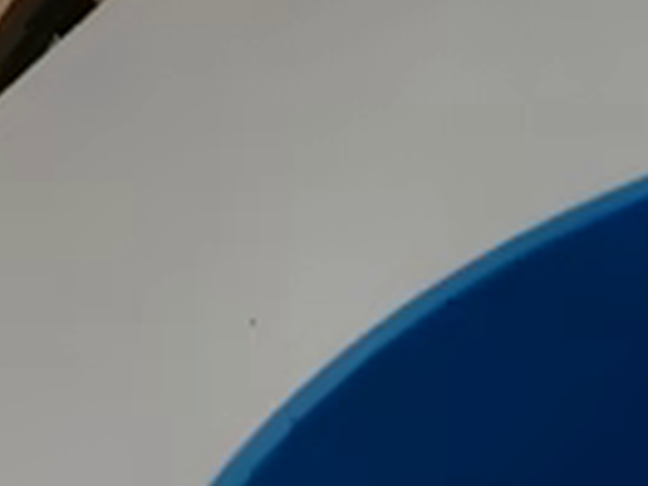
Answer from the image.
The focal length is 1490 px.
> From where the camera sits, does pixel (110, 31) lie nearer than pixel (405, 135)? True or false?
false
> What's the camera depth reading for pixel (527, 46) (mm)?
570 millimetres
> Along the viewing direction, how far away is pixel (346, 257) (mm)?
493 millimetres
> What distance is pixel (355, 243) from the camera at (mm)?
499 millimetres
